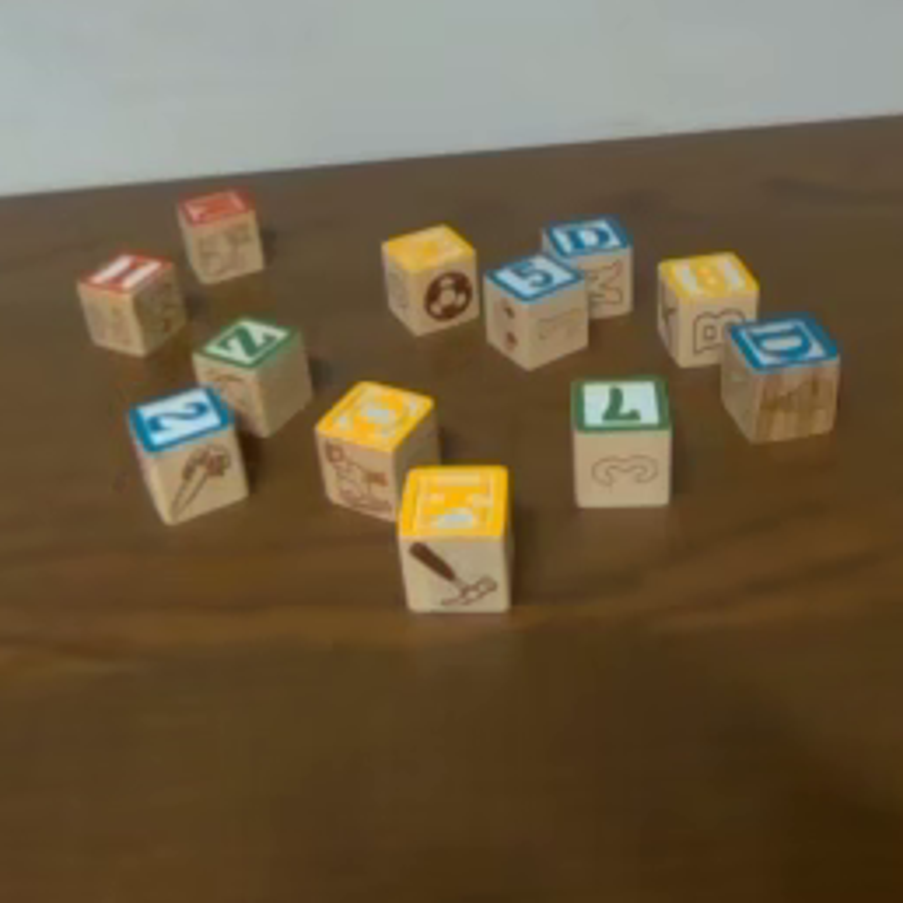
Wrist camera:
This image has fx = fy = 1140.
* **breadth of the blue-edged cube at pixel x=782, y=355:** 3.8 cm
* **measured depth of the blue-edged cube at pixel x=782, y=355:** 37.6 cm
